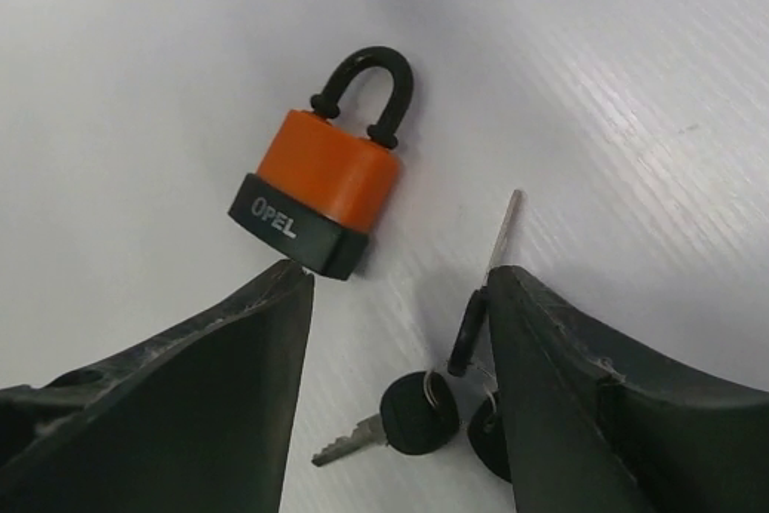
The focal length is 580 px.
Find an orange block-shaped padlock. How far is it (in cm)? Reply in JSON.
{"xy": [314, 196], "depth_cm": 17.6}
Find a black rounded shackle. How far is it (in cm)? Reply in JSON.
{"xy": [374, 57], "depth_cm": 19.0}
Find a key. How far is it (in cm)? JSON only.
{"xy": [417, 420], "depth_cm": 16.8}
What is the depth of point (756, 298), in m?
0.140
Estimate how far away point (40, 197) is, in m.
0.269
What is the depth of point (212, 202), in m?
0.221
